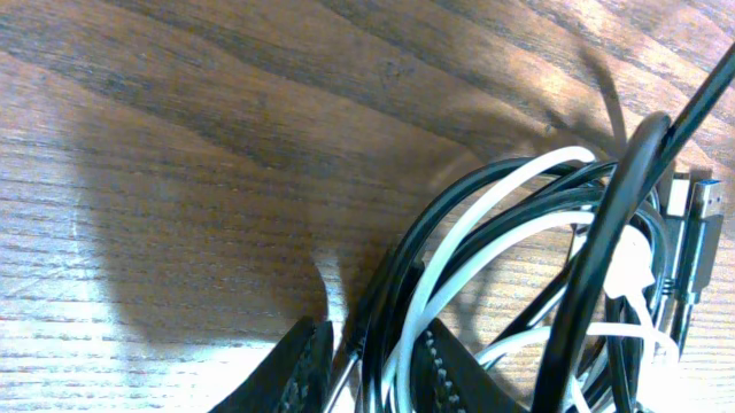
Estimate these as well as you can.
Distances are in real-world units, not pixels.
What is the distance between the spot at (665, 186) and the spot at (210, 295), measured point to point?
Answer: 15cm
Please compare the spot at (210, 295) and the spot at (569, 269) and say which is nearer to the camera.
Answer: the spot at (210, 295)
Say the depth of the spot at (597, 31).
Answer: 11cm
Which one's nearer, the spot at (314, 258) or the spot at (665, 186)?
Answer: the spot at (314, 258)
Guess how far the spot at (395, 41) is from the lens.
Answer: 9cm
